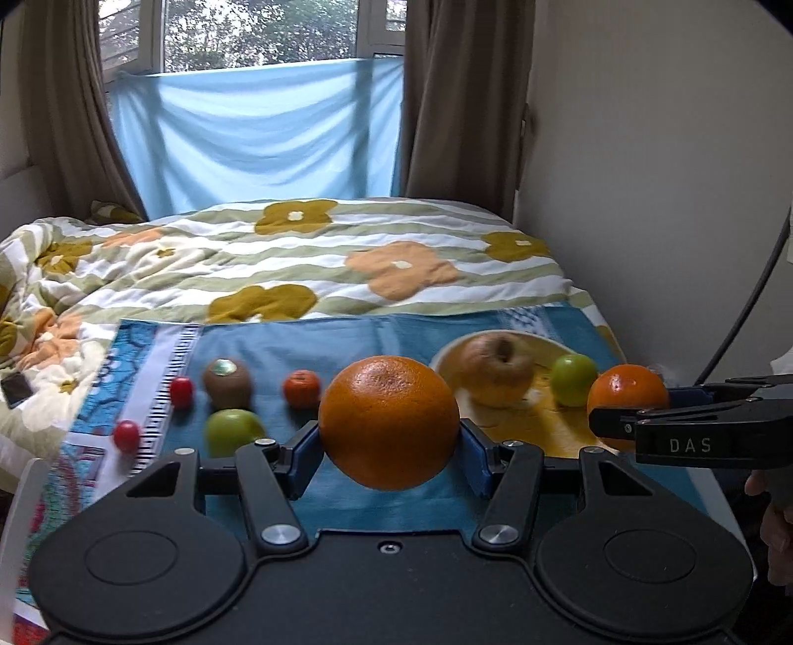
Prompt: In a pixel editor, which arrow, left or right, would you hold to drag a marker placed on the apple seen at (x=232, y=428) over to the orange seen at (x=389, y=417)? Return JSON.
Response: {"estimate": "right"}

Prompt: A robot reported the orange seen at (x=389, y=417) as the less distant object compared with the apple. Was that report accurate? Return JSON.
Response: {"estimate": "yes"}

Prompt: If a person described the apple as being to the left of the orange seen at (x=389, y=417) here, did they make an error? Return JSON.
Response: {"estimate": "no"}

